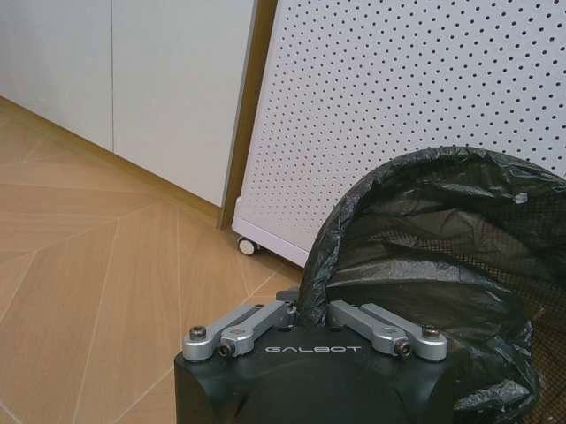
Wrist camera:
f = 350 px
real distance the point at (143,254) to the point at (317,54) (metres)	0.58
lens-to-point at (275,190) distance (metres)	0.76
the point at (156,388) depth (from camera) (metres)	0.55
3D distance between the point at (275,190) and the point at (156,388) (metres)	0.43
distance from camera to the point at (29,400) (metres)	0.49
